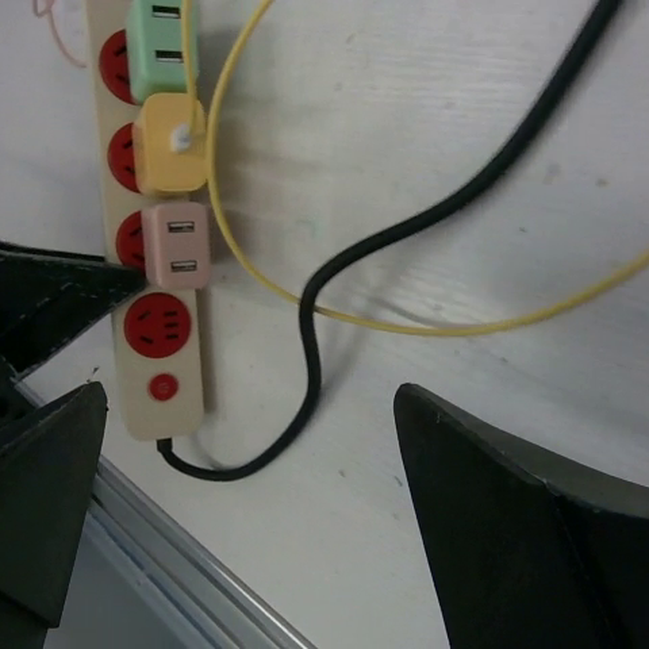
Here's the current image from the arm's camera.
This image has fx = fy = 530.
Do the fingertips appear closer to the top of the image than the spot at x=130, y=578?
Yes.
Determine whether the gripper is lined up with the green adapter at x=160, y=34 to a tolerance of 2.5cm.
No.
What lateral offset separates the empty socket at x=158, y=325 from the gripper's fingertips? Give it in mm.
The lateral offset of the empty socket at x=158, y=325 from the gripper fingertips is 51mm to the left.
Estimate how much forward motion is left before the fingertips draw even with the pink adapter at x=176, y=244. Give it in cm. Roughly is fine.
The gripper's remaining advance to be level with the pink adapter at x=176, y=244 is 11cm.
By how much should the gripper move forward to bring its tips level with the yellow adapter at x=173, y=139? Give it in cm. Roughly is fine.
For the fingertips to be even with the yellow adapter at x=173, y=139, the arm must advance 13cm.
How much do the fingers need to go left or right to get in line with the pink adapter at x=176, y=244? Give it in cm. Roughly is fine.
The lateral offset of the pink adapter at x=176, y=244 from the gripper fingertips is 3cm to the left.
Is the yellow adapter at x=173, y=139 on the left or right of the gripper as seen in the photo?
Relative to the end effector, the yellow adapter at x=173, y=139 falls on the left.
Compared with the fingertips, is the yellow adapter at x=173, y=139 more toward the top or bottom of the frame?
The yellow adapter at x=173, y=139 is closer to the top edge than the fingertips.
